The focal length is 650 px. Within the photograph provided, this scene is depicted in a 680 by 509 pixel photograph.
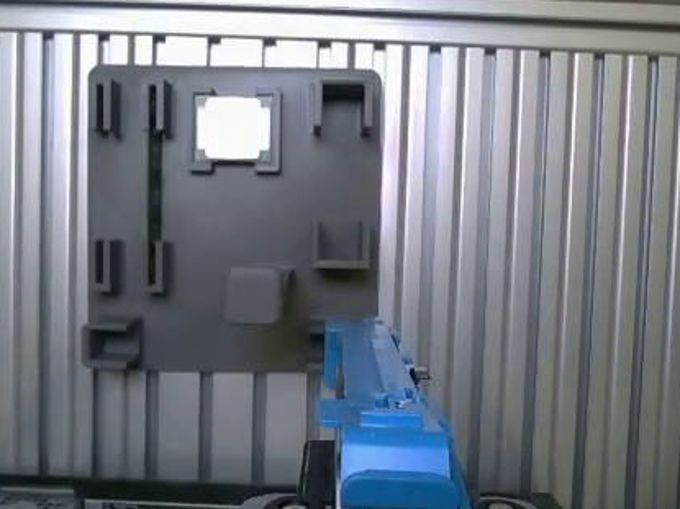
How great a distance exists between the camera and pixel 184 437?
46.3cm

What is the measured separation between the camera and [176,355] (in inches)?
17.97

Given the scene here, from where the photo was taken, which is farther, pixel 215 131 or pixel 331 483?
pixel 215 131

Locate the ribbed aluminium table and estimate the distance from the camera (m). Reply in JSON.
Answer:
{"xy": [585, 225], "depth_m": 0.474}

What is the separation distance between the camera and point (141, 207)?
1.479 feet

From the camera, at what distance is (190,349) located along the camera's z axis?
17.99 inches

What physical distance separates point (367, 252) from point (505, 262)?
0.349ft

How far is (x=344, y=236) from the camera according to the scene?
1.504 feet

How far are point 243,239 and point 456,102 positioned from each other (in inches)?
7.12

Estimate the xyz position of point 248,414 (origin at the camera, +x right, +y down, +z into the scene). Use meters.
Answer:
(-0.066, 0.116, 0.465)

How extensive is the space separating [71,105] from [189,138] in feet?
0.298

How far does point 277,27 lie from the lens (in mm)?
461

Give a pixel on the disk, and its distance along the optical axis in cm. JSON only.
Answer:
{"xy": [374, 388], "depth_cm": 14.8}

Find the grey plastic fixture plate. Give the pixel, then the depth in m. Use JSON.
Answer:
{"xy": [233, 218], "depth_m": 0.455}

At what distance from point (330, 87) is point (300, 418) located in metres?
0.233

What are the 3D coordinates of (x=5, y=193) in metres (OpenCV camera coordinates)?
(-0.240, -0.043, 0.457)

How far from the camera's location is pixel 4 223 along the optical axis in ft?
1.500

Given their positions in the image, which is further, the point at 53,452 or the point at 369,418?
the point at 53,452

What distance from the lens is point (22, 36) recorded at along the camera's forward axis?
0.455 meters
